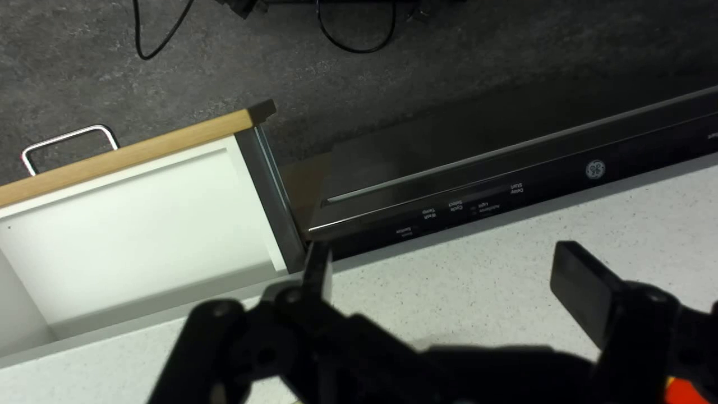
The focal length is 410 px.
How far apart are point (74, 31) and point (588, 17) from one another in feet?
4.614

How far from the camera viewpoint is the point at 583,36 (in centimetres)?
116.0

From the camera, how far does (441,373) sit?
0.077m

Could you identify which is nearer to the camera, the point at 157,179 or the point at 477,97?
the point at 157,179

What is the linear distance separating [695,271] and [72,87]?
4.653 feet

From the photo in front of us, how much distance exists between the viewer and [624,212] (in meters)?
0.380

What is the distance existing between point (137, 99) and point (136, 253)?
83.6 cm

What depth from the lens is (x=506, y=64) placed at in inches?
46.16

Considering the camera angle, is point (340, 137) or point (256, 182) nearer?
point (256, 182)

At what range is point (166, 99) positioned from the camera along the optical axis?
1.172 m

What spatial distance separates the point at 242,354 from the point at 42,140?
1427mm

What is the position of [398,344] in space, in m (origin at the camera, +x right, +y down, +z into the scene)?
(0.008, 0.031, 0.089)

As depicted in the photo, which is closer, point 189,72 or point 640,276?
point 640,276

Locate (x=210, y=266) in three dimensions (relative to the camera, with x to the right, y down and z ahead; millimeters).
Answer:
(-186, 79, 508)

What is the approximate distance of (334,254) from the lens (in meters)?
0.461

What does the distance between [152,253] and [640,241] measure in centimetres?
53.0

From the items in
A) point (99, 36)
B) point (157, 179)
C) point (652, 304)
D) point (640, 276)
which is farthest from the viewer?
point (99, 36)

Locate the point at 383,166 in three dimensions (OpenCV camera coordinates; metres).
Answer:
(0.037, -0.056, 0.642)

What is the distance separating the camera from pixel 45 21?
1105 millimetres

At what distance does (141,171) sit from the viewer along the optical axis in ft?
1.380

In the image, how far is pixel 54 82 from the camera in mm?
1152

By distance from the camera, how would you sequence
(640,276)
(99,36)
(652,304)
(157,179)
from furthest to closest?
(99,36), (157,179), (640,276), (652,304)

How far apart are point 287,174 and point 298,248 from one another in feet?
1.901
